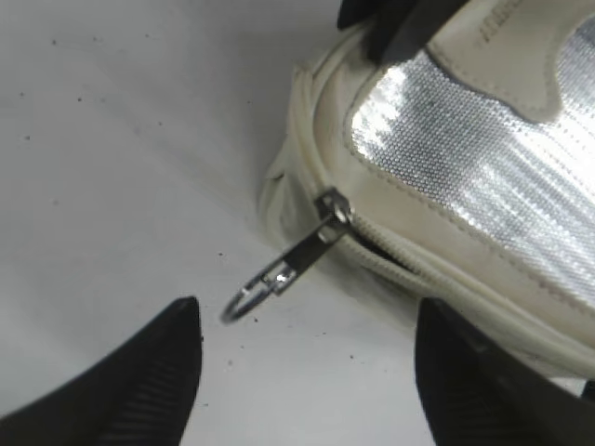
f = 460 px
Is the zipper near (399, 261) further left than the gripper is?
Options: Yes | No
No
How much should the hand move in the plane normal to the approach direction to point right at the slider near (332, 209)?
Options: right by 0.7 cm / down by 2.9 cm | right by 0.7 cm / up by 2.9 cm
right by 0.7 cm / up by 2.9 cm
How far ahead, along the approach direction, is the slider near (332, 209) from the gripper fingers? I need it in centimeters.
1.1 cm.
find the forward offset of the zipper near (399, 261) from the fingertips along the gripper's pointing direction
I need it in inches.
0.4 in.
